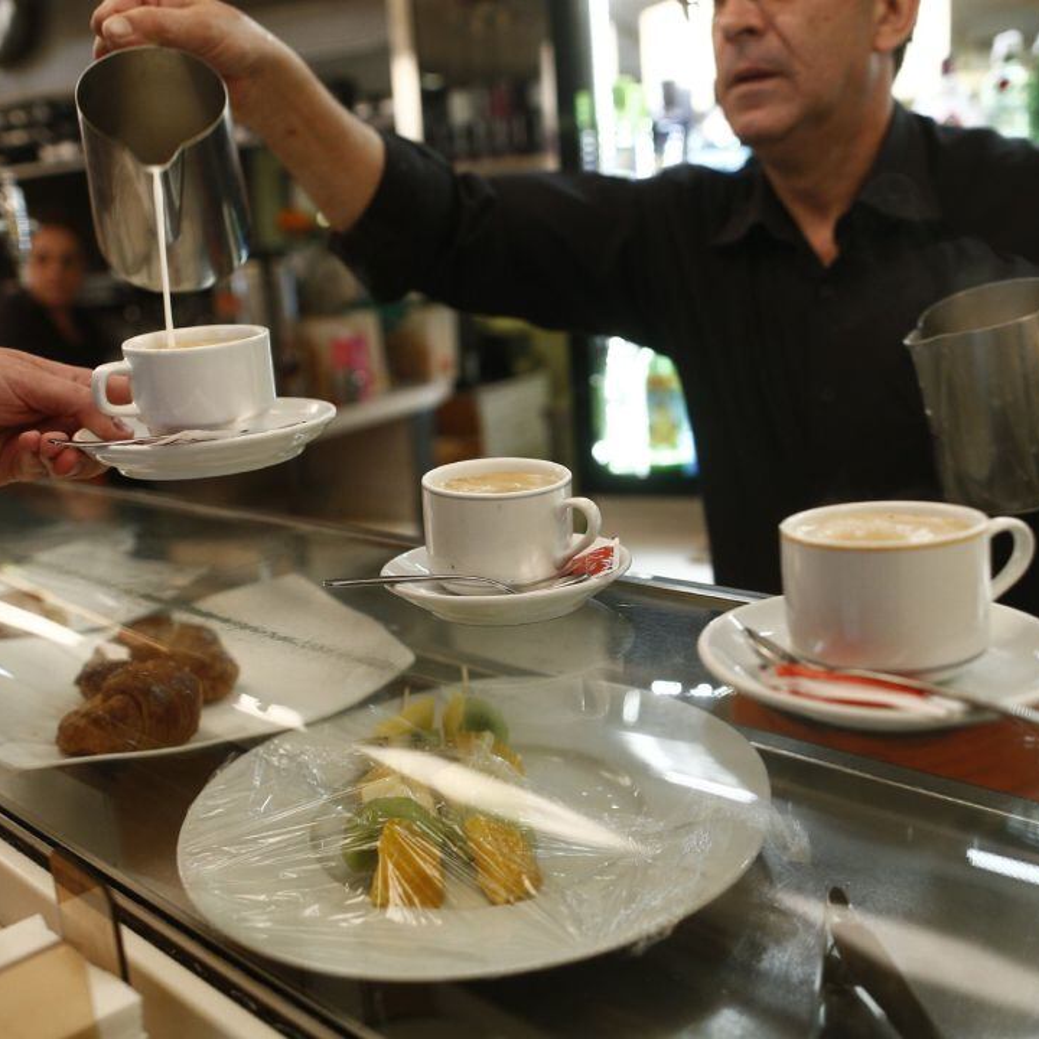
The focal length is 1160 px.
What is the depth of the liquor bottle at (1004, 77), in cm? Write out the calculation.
Opposite edges: (1008, 30), (1008, 136)
Real size ~ 22.5 cm
Size in the image = 136 - 30 = 106 px
Depth = focal length * real size / size in the image = 1160 * 22.5 / 106 = 246.2 cm
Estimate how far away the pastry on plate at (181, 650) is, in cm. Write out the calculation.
Opposite edges: (130, 623), (233, 691)
Real size ~ 10.2 cm
Size in the image = sqrt((233 - 130)**2 + (691 - 623)**2) = 123 px
Depth = focal length * real size / size in the image = 1160 * 10.2 / 123 = 96.2 cm
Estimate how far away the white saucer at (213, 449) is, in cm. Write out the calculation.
Opposite edges: (87, 454), (337, 411)
Real size ~ 16.8 cm
Size in the image = sqrt((337 - 87)**2 + (454 - 411)**2) = 254 px
Depth = focal length * real size / size in the image = 1160 * 16.8 / 254 = 76.7 cm
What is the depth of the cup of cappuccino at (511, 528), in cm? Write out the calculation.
Opposite edges: (423, 518), (602, 518)
Real size ~ 10.5 cm
Size in the image = 602 - 423 = 179 px
Depth = focal length * real size / size in the image = 1160 * 10.5 / 179 = 68.0 cm
